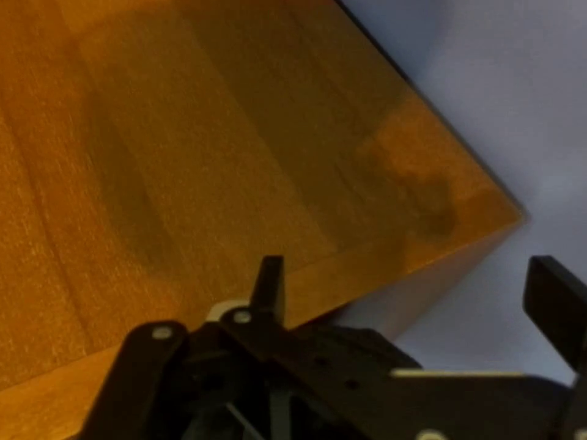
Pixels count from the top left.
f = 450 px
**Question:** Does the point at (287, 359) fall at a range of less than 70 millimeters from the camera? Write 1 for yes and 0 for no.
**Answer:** 0

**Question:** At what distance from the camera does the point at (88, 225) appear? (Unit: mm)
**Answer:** About 263 millimeters from the camera.

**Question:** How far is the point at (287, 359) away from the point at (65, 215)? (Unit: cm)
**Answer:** ~21.8 centimeters

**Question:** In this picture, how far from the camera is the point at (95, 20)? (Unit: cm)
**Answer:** Around 36.8 centimeters.

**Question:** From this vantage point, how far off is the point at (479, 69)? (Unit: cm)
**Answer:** Roughly 36.0 centimeters from the viewpoint.

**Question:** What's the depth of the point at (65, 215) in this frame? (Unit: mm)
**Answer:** 264 millimeters or so.

